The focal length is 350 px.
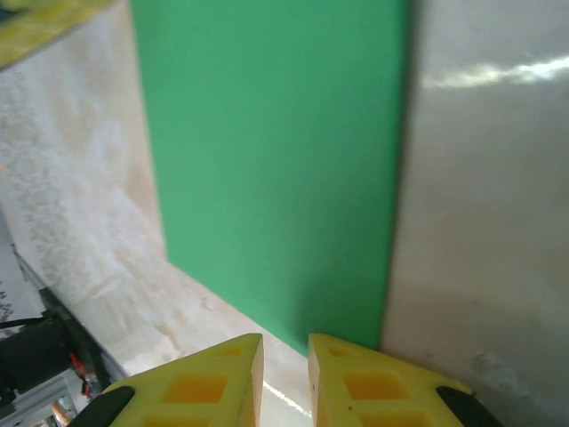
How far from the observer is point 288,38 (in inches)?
2.77

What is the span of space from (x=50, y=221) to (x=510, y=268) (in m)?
0.34

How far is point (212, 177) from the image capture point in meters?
0.10

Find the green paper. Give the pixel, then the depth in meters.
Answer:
(276, 178), 0.085 meters

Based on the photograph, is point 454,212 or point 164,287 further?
point 164,287

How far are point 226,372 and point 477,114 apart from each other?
6.4 cm

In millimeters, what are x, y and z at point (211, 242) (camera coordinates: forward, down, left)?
(117, 8, 25)

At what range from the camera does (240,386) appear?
64 mm

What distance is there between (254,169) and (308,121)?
2.2cm

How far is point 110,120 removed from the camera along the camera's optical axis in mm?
143

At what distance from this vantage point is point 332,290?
0.275 feet

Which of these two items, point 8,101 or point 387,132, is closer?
point 387,132

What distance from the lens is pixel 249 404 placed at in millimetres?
66

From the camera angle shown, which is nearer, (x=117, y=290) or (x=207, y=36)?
(x=207, y=36)

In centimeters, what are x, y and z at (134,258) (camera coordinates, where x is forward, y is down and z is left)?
(17.5, 2.1, 7.5)

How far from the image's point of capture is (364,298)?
7.8cm

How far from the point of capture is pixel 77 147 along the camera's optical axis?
0.605ft

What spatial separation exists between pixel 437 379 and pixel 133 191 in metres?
0.13
